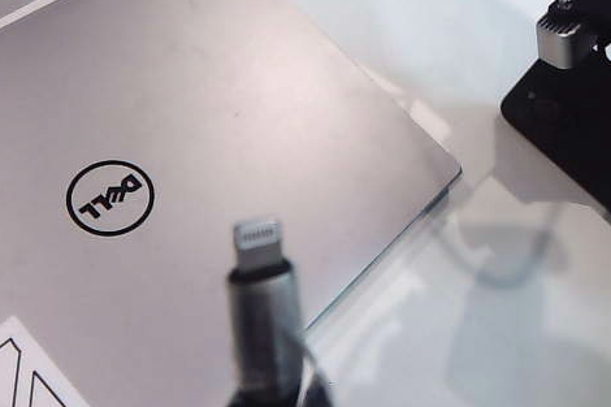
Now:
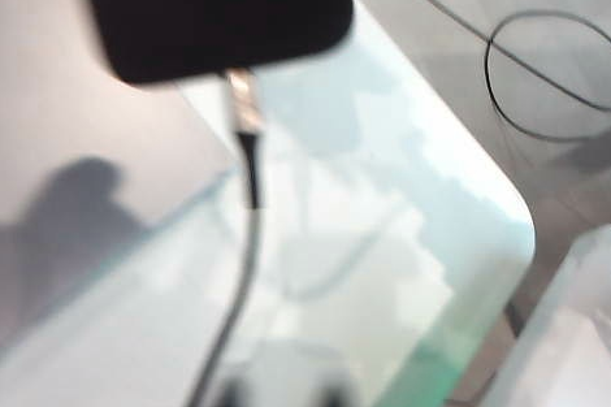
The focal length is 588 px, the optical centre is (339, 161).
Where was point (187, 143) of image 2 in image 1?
[414, 153]
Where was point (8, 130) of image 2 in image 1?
[265, 156]
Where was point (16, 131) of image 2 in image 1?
[271, 157]
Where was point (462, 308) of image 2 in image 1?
out of view
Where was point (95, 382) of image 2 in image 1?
[364, 384]
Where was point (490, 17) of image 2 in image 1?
out of view
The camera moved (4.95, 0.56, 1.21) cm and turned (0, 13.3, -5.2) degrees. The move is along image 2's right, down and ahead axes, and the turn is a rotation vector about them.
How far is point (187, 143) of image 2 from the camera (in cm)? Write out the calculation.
Same point in image 1: (414, 153)
Lens distortion: small
With the camera's turn undone = (414, 153) rotated by (0, -13.3, 5.2) degrees = (277, 154)
Parallax in x = 277 - 187 = 90 px
Pixels from centre = 277 - 339 = -62 px
Depth = (focal length · move right - pixels from centre · move ahead) / parallax = (588 · 4.95 - (-62) · 1.21) / 90 = (2910.6 - (-75.02)) / 90 = 2985.62 / 90 = 33.2 cm
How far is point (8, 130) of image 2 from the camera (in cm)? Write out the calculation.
Same point in image 1: (265, 156)
Lens distortion: small
With the camera's turn undone = (265, 156) rotated by (0, -13.3, 5.2) degrees = (120, 142)
Parallax in x = 120 - 8 = 112 px
Pixels from centre = 120 - 339 = -219 px
Depth = (focal length · move right - pixels from centre · move ahead) / parallax = (588 · 4.95 - (-219) · 1.21) / 112 = (2910.6 - (-264.99)) / 112 = 3175.59 / 112 = 28.4 cm
